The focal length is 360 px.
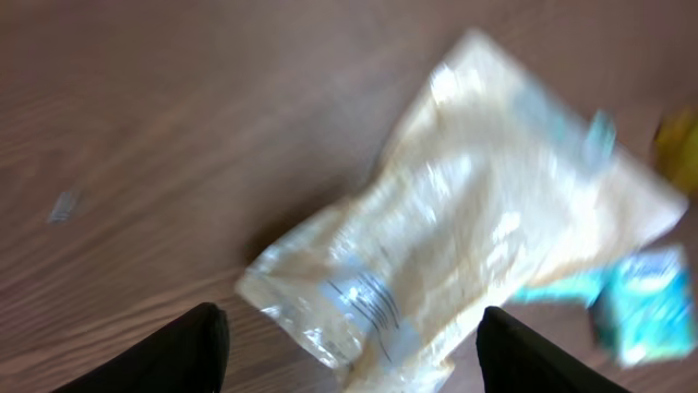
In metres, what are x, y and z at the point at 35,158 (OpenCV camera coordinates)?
(-0.215, -0.026, 0.239)

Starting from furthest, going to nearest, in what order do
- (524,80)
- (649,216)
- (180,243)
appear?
(180,243) > (524,80) > (649,216)

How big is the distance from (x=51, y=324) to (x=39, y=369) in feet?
0.11

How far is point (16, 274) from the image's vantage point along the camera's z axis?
0.24 meters

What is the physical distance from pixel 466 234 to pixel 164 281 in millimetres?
207

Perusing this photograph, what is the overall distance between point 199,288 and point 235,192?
7.4 centimetres

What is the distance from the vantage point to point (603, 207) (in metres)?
0.20

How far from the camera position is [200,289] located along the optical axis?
25.1 centimetres

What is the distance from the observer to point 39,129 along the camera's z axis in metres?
0.24

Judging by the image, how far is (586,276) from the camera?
24.0 centimetres

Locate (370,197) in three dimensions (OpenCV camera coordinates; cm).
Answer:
(1.3, 0.0, 22.7)

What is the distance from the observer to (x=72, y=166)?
0.790ft

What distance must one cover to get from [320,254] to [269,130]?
9.2cm

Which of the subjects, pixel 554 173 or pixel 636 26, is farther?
pixel 636 26

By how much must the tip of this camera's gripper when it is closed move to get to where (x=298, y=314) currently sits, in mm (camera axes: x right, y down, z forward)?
(-33, 43, 136)

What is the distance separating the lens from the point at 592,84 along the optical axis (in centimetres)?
25.6

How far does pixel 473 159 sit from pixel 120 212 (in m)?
0.24

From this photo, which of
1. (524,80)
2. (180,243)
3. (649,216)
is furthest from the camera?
(180,243)

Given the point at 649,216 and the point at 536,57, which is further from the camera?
the point at 536,57

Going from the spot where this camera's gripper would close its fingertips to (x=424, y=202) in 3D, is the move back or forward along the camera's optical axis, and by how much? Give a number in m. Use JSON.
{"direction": "forward", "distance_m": 0.124}

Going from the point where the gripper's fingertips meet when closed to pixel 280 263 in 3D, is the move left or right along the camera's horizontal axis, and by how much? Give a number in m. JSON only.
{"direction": "left", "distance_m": 0.046}

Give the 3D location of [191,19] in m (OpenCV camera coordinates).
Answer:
(-0.108, -0.121, 0.238)

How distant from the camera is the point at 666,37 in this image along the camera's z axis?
10.08 inches

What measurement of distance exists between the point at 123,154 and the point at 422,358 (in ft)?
0.77

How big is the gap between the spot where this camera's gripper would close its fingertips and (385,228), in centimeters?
13.4

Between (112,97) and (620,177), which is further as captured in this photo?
(112,97)

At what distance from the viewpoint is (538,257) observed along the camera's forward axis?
7.59 inches
